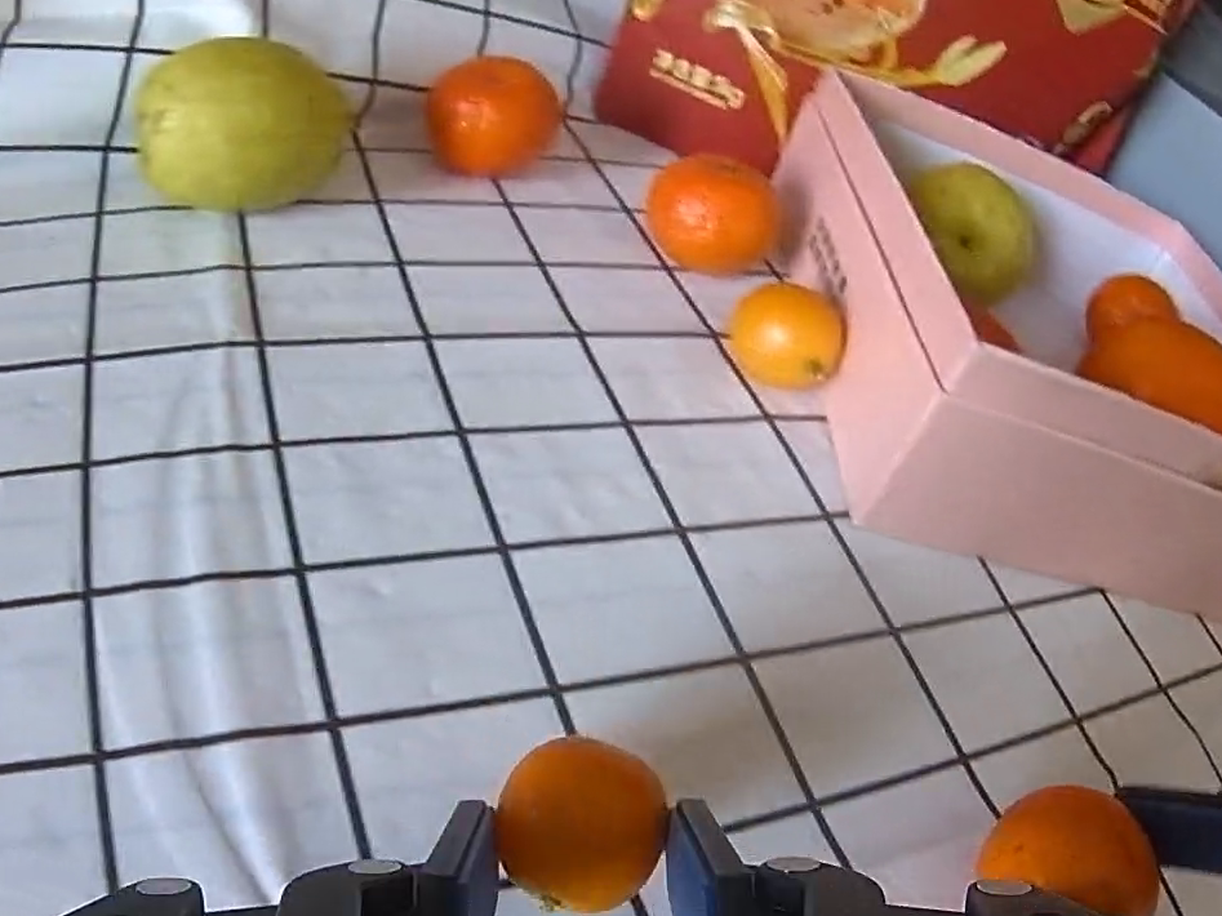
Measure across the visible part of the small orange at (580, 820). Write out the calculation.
Actual size ~ 2.7 cm
Edges: (553, 910), (605, 743)
Apparent size = sqrt((605 - 553)**2 + (910 - 743)**2) = 175 px
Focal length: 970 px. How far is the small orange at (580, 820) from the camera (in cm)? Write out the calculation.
Distance from the camera = focal length * actual size / apparent size = 970 * 2.7 / 175 = 15.0 cm
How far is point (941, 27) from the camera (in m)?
0.323
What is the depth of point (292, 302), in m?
0.261
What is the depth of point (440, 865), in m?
0.113
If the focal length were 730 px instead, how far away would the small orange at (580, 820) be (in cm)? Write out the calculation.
Distance from the camera = focal length * actual size / apparent size = 730 * 2.7 / 175 = 11.3 cm
